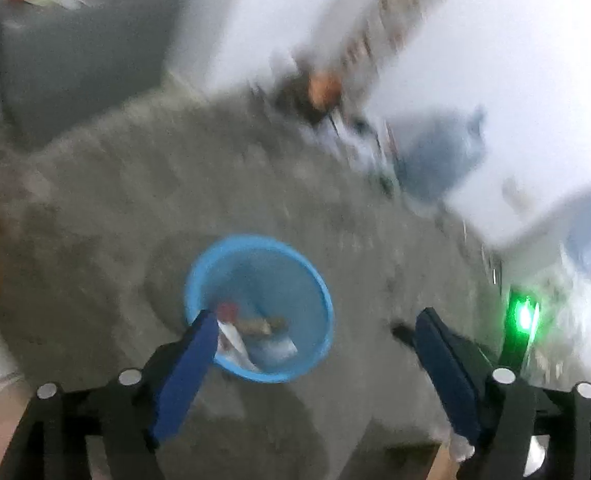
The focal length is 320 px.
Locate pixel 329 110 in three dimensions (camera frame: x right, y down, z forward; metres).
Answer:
(0.112, -0.442, 1.017)

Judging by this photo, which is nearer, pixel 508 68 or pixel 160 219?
pixel 160 219

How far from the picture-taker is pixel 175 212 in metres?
0.777

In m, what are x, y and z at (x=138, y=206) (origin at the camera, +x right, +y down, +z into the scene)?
(-0.403, -0.083, 0.739)

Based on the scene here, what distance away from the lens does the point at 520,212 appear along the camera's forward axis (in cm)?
121.3

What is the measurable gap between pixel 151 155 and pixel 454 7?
1202 millimetres

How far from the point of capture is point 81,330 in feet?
1.740

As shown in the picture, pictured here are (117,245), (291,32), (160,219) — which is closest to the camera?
(117,245)

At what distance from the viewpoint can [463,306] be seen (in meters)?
1.065

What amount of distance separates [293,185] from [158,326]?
2.000 feet

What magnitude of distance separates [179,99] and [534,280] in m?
1.602

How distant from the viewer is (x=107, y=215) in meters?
0.686

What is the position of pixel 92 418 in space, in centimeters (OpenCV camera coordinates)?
(-6.0, 5.2, 6.7)

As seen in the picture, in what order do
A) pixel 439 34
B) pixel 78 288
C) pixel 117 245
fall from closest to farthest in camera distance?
pixel 78 288, pixel 117 245, pixel 439 34

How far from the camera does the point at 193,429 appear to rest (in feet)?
1.738

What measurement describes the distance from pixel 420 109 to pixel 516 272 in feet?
2.857

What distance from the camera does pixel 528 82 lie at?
2.868 ft

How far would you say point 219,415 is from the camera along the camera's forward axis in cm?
56.9

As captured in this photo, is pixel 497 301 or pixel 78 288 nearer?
pixel 78 288

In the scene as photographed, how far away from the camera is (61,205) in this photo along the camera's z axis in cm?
63.3

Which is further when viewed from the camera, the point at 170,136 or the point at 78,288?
the point at 170,136

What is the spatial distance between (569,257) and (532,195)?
0.337m

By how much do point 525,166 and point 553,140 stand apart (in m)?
0.180
